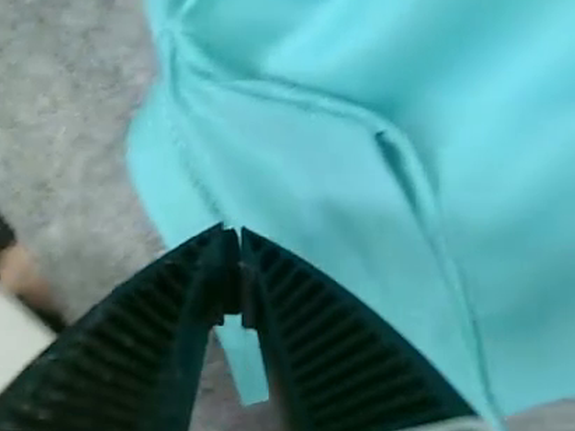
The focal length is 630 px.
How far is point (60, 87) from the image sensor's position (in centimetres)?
15.6

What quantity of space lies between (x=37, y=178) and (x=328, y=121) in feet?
0.28

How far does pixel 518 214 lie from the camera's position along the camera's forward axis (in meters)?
0.15

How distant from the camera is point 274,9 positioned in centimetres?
13.4

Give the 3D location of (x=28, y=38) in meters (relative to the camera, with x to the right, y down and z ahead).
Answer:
(-0.062, -0.042, 0.149)

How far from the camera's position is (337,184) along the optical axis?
0.514 ft

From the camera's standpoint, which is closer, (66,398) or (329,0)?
(66,398)

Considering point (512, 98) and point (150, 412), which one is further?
point (512, 98)

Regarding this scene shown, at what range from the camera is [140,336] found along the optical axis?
100 millimetres

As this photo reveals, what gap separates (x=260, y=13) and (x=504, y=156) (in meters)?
0.06

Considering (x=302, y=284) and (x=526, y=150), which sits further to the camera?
(x=526, y=150)

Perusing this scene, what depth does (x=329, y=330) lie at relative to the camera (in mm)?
102

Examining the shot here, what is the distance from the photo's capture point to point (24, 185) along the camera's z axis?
6.98 inches

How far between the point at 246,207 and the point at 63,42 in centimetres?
5.9

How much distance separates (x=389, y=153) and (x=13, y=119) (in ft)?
0.32

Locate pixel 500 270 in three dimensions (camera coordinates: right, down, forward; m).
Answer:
(0.055, 0.014, 0.167)

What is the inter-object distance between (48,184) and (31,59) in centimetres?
3.7

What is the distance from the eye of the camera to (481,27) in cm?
13.0

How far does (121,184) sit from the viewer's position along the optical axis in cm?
17.1

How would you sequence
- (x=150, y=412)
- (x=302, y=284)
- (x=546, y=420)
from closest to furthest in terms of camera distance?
(x=150, y=412) → (x=302, y=284) → (x=546, y=420)

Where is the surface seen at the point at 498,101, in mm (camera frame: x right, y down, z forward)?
(46, -25, 138)

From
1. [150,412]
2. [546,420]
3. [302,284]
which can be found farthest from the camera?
[546,420]

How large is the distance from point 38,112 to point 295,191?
0.228ft
